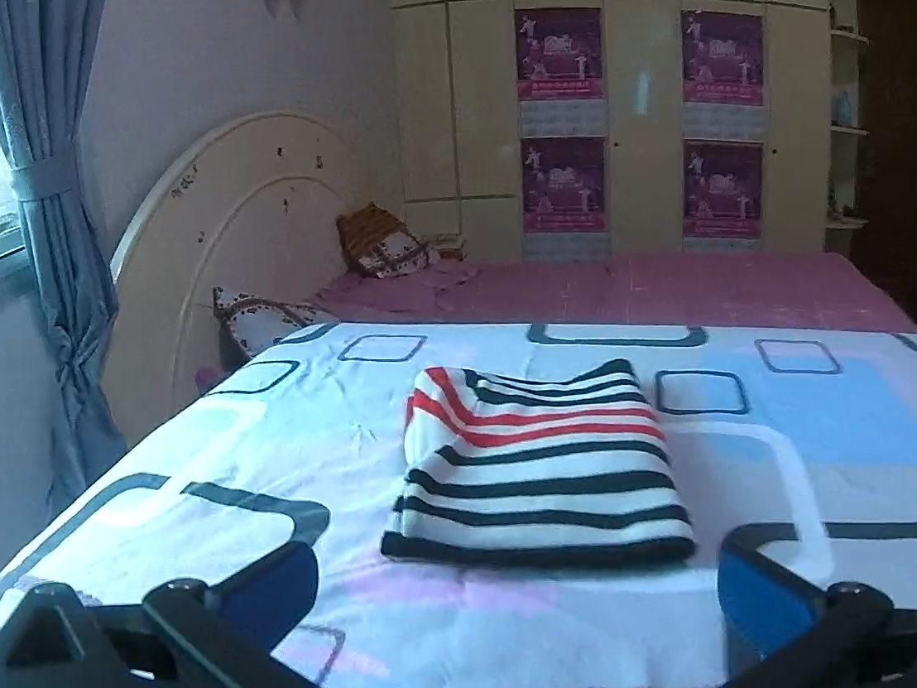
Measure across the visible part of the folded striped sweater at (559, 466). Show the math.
Real size ≈ 20.6 cm
Edge pixels: (405, 473), (669, 462)
Apparent size = sqrt((669 - 405)^2 + (473 - 462)^2) = 264 px
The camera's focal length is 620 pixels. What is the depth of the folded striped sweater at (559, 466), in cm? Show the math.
Distance from the camera = focal length * real size / apparent size = 620 * 20.6 / 264 = 48.4 cm
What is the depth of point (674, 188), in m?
2.621
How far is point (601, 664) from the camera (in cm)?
33.6
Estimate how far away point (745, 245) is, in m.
2.705
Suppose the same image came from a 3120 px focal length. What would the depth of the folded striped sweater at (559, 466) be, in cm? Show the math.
Distance from the camera = focal length * real size / apparent size = 3120 * 20.6 / 264 = 243.5 cm
